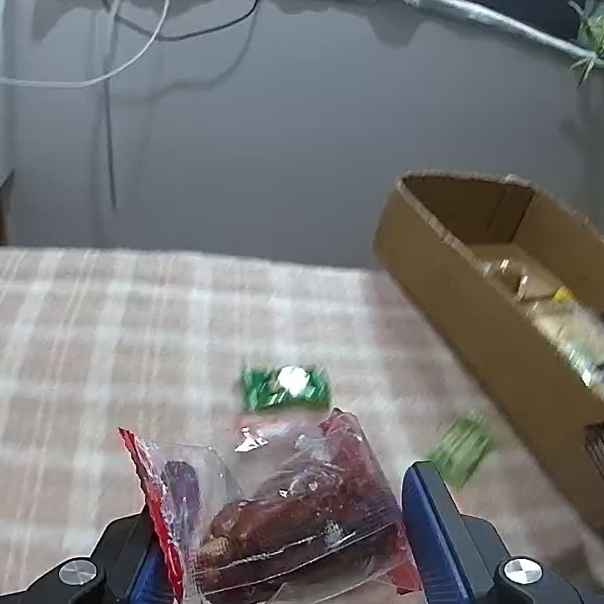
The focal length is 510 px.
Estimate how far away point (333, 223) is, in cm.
76.2
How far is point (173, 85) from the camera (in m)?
0.585
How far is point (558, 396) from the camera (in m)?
0.230
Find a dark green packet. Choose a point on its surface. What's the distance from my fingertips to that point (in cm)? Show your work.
Where the fingertips would meet: pixel (300, 475), depth ≈ 13.1 cm
Dark green packet: pixel (266, 386), depth ≈ 24.8 cm
Ahead = object depth - fingertip depth = 24.8 - 13.1 = 11.7 cm
Right of the fingertips ≈ -1.7 cm
Down from the fingertips ≈ -1.3 cm
Total distance = √(ahead² + right² + down²) = √(11.7² + (-1.7)² + (-1.3)²) = 11.9 cm
